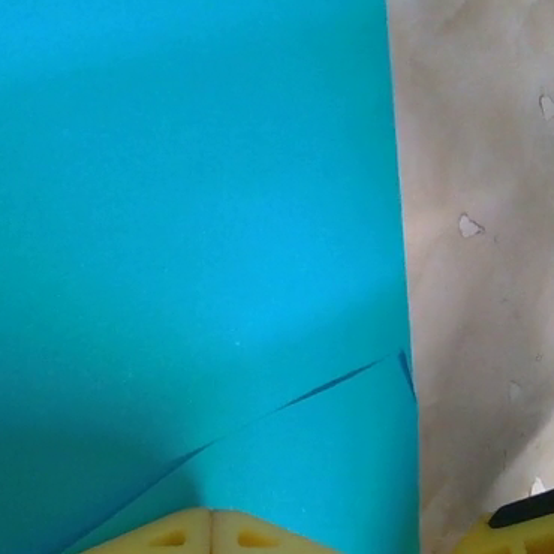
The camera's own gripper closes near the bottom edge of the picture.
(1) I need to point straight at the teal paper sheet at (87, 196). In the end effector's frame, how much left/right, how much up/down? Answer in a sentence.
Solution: Shift 0.016m left and 0.053m up.
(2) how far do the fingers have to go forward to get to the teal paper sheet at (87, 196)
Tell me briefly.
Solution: 0.007m in the pointing direction.
